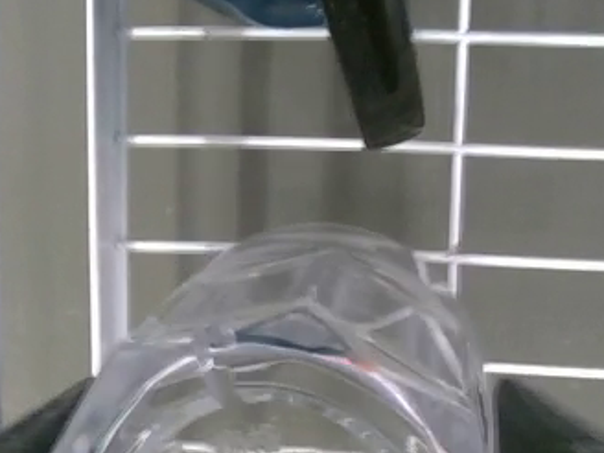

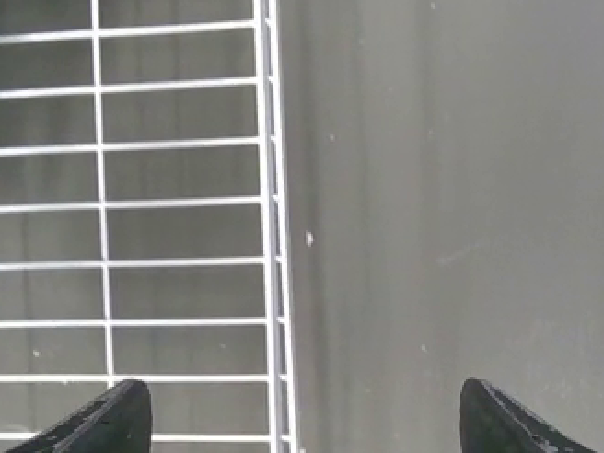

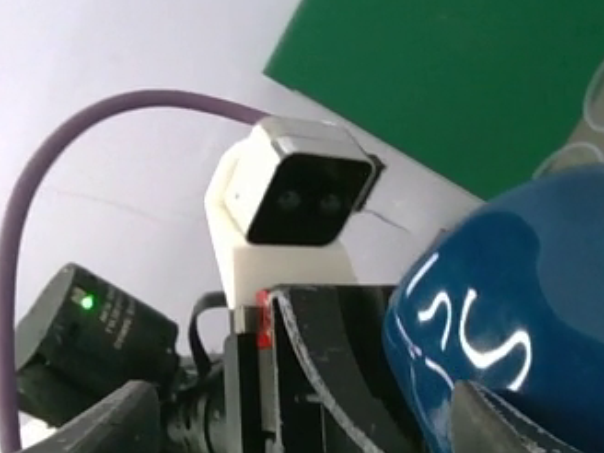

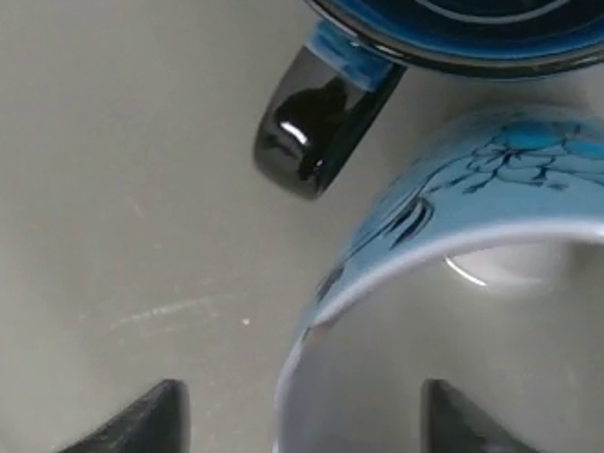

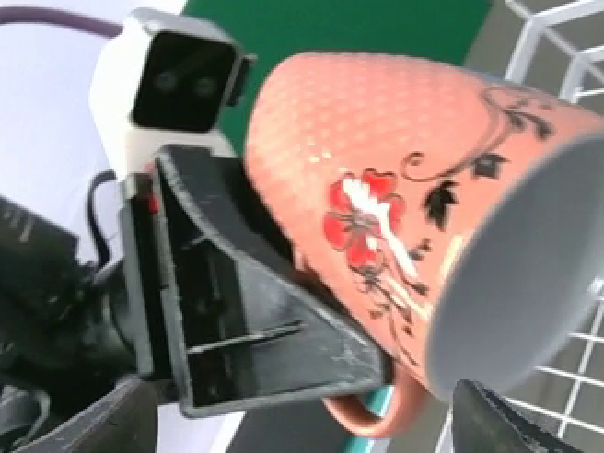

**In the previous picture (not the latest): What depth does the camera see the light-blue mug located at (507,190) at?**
0.109 m

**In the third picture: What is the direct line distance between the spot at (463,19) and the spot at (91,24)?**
0.344 m

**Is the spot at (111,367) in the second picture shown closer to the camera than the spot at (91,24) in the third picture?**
Yes

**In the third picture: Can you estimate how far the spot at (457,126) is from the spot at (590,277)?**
0.566 m

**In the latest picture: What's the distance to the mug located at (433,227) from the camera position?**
0.155 m

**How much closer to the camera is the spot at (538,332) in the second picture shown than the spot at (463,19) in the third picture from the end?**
0.328 m

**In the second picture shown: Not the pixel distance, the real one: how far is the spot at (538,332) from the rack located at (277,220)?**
0.139 m

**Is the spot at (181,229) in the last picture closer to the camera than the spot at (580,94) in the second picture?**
Yes

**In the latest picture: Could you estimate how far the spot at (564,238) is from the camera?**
0.179 m

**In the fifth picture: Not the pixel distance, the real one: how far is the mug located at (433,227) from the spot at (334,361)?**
0.077 m

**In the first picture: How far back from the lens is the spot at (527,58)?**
0.215 m

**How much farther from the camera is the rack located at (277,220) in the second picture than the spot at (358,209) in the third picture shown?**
0.086 m

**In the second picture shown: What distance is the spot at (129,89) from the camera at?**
0.381 m

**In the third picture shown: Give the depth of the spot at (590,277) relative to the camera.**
0.147 m

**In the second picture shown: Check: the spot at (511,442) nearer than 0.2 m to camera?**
Yes

